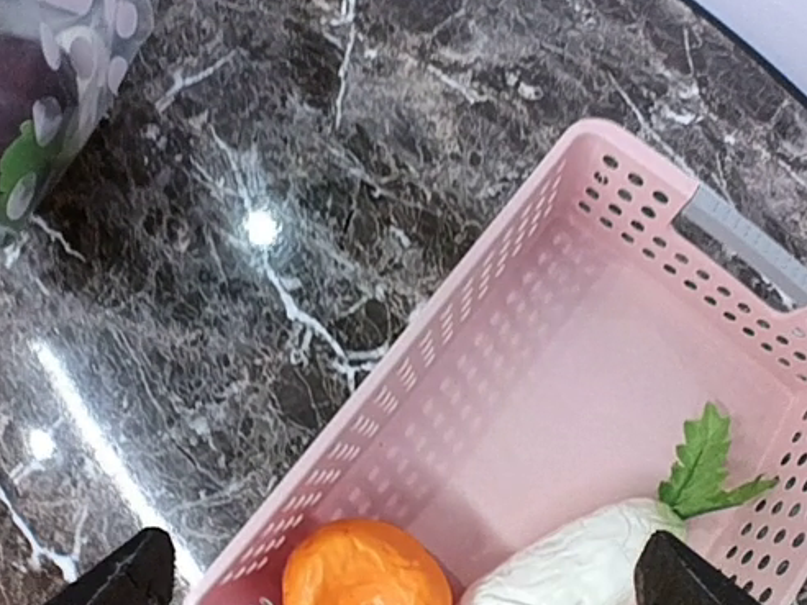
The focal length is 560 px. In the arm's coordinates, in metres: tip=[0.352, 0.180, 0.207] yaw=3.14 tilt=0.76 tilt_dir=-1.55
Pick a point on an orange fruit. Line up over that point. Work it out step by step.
Orange fruit: pixel (366, 595)
Going straight down, the gripper lands at: (418, 499)
Offset right in the image ~ -0.021 m
Offset up in the image ~ -0.039 m
Image right, in the arm's axes = (cos(yaw), sin(yaw)) = (cos(3.14), sin(3.14)) = (-1.000, 0.002)
Image up, in the arm's axes = (-sin(yaw), cos(yaw)) = (-0.002, -1.000)
Move = offset right * image right + offset up * image up = -0.021 * (-1.000, 0.002) + (-0.039) * (-0.002, -1.000) = (0.021, 0.039) m
Goal = tip + move = (0.352, 0.180) + (0.021, 0.039) = (0.373, 0.219) m
Distance to move = sqrt(0.021**2 + 0.039**2) = 0.044 m
Lined up already (within 0.02 m)? 0.044 >= 0.02, so no
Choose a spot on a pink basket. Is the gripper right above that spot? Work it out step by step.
Pink basket: pixel (527, 405)
Going straight down, the gripper lands at: (418, 499)
Offset right in the image ~ 0.058 m
Offset up in the image ~ 0.048 m
Image right, in the arm's axes = (cos(yaw), sin(yaw)) = (cos(3.14), sin(3.14)) = (-1.000, 0.002)
Image up, in the arm's axes = (-sin(yaw), cos(yaw)) = (-0.002, -1.000)
Move = offset right * image right + offset up * image up = 0.058 * (-1.000, 0.002) + 0.048 * (-0.002, -1.000) = (-0.058, -0.048) m
Goal = tip + move = (0.352, 0.180) + (-0.058, -0.048) = (0.294, 0.132) m
Distance to move = sqrt((-0.058)**2 + (-0.048)**2) = 0.075 m
Lined up (within 0.02 m)? 0.075 >= 0.02, so no
